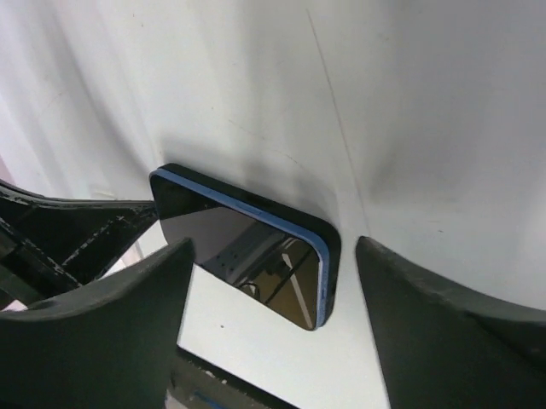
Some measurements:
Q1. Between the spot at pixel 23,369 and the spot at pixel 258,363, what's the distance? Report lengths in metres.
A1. 0.271

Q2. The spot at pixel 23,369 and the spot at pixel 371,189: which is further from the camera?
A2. spot at pixel 371,189

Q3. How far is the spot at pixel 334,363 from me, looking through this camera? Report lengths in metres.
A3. 0.227

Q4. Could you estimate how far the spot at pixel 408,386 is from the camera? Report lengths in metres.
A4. 0.091

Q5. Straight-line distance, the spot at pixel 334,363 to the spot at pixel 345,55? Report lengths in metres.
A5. 0.193

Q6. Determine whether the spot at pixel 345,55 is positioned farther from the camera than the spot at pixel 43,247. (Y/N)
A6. N

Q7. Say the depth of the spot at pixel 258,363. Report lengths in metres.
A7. 0.299

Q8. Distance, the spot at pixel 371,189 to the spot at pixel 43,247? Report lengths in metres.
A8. 0.208

